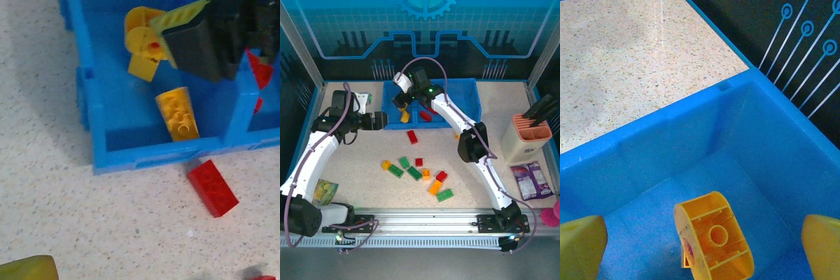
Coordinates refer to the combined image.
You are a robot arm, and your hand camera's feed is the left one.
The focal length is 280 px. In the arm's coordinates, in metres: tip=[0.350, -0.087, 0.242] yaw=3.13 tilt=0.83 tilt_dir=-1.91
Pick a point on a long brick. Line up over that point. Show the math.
Long brick: at (177, 114)
Spot straight below the gripper: (109, 260)
Error right in the image ≈ 0.059 m
Error up in the image ≈ 0.161 m
Image right, in the arm's axes = (cos(yaw), sin(yaw)) = (cos(3.13), sin(3.13)) = (-1.000, 0.012)
Image up, in the arm's axes = (-sin(yaw), cos(yaw)) = (-0.012, -1.000)
Move = error right × image right + error up × image up = 0.059 × (-1.000, 0.012) + 0.161 × (-0.012, -1.000) = (-0.061, -0.160) m
Target = tip + move = (0.350, -0.087) + (-0.061, -0.160) = (0.289, -0.247) m
Distance to move = √((-0.061)² + (-0.160)²) = 0.171 m
Lined up before moving (within 0.02 m)? 0.171 ≥ 0.02, so no
